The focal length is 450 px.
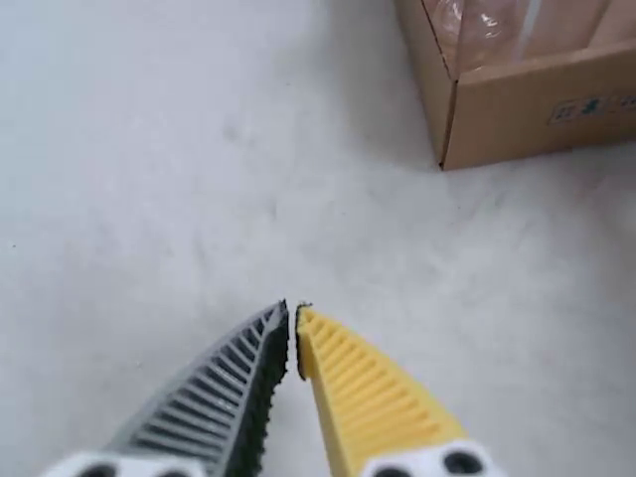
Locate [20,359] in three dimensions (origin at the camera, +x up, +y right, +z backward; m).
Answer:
(-0.050, -0.123, -0.185)

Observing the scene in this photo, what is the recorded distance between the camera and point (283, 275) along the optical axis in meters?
0.18

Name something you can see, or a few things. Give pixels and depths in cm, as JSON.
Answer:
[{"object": "box", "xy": [527, 110], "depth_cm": 15.6}]

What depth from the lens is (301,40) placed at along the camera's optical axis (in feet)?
0.77

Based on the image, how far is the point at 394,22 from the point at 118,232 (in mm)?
171

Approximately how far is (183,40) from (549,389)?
0.795ft

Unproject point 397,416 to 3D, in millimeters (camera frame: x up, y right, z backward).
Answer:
(-36, 16, -90)

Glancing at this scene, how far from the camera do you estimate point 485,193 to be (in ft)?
0.60

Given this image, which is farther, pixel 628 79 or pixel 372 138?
pixel 372 138

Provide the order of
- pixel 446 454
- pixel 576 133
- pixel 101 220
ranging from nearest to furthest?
pixel 446 454
pixel 576 133
pixel 101 220

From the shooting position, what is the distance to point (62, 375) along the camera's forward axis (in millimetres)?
179

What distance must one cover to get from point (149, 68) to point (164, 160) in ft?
0.21

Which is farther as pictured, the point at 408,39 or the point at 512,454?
the point at 408,39

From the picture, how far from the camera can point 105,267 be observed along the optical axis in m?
0.20

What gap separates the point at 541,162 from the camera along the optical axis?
18.5cm

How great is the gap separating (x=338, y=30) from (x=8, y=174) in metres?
0.18

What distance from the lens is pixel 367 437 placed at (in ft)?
0.28

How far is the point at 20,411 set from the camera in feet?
0.57
